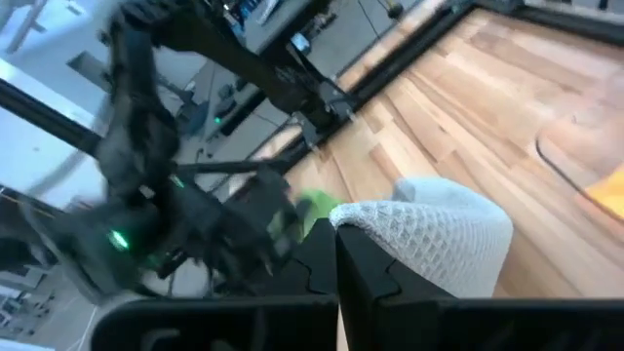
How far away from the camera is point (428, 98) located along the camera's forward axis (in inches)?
22.14

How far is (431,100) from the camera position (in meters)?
0.553

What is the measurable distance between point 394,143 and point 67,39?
18.303ft

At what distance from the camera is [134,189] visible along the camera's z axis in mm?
274

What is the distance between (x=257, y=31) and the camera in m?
1.106

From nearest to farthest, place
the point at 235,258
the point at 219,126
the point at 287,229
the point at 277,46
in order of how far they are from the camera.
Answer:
1. the point at 235,258
2. the point at 287,229
3. the point at 277,46
4. the point at 219,126

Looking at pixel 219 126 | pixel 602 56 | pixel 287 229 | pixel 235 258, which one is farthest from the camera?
pixel 219 126

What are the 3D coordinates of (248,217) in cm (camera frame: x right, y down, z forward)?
(-5.5, 3.6, 28.7)

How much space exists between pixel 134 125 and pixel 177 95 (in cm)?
419.1

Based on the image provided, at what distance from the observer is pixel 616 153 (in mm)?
324

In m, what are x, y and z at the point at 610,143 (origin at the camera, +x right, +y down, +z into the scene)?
(0.321, -0.036, 0.332)

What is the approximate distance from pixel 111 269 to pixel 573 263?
402 mm

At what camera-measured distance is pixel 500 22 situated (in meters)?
0.544

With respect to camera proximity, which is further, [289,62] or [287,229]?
[289,62]

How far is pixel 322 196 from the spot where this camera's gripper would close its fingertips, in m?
0.482

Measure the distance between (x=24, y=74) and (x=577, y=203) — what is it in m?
5.912

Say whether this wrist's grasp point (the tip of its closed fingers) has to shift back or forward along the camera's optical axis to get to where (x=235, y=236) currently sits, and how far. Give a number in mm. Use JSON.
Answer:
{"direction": "forward", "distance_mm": 173}

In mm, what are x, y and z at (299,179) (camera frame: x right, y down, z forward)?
(-20, 4, 698)

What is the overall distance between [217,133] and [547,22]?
3.160 ft

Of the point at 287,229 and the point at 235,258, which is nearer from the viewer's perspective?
the point at 235,258

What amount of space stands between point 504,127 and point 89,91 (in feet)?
18.640

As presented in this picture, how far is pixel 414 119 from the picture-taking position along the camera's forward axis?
55.7cm

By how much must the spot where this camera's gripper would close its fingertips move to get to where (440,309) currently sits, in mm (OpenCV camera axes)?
(6, -2, -69)

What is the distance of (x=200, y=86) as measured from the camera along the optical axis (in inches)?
166.41

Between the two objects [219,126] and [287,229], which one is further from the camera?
[219,126]

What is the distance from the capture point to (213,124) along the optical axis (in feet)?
3.804

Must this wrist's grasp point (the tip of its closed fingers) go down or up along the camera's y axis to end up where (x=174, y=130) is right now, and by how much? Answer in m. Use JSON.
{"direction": "up", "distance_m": 0.066}
